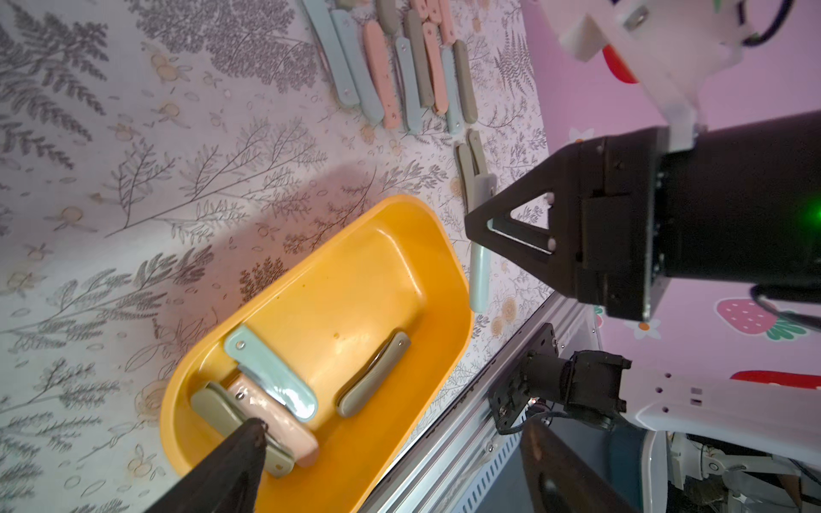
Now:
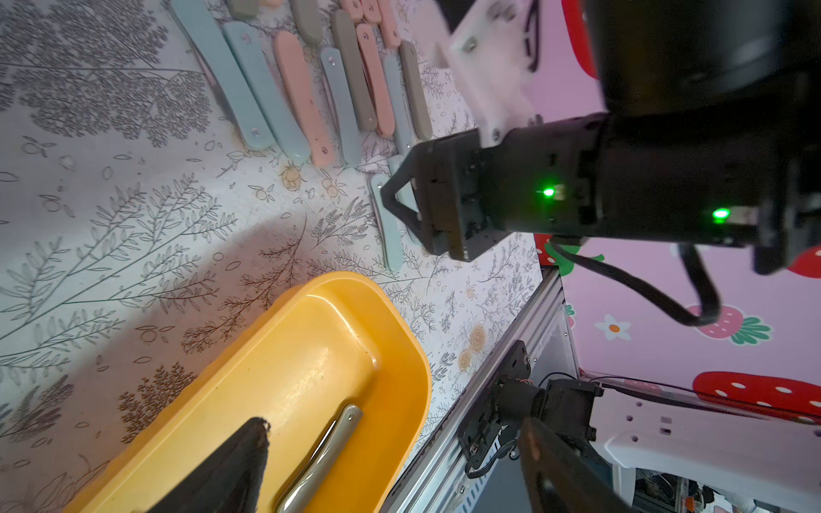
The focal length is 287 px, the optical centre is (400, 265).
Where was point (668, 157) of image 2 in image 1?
moved
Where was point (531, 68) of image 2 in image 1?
moved
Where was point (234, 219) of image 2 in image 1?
[326, 157]
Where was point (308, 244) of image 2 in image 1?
[376, 189]
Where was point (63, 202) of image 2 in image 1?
[222, 120]
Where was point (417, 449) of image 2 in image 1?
[451, 397]
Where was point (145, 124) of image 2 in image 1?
[275, 76]
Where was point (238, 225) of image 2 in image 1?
[328, 162]
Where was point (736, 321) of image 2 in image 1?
[771, 316]
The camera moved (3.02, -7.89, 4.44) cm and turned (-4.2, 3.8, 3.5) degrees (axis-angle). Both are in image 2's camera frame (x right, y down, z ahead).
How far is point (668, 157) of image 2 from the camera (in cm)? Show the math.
In image 1: it moved, so can't triangulate
Depth: about 10.5 cm
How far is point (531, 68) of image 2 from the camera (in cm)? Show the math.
In image 1: it moved, so can't triangulate
Depth: about 15.3 cm
